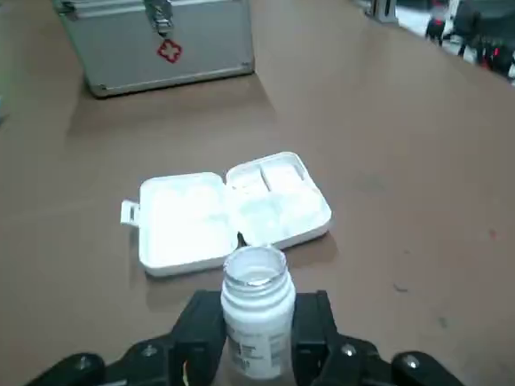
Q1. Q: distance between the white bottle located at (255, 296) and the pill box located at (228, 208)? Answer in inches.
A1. 7.3 in

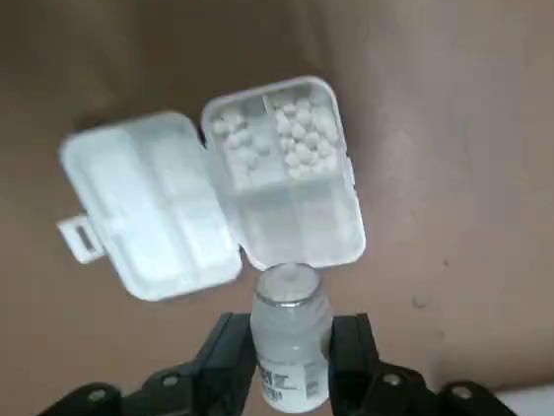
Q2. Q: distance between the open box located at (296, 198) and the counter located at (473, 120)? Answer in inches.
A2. 4.4 in

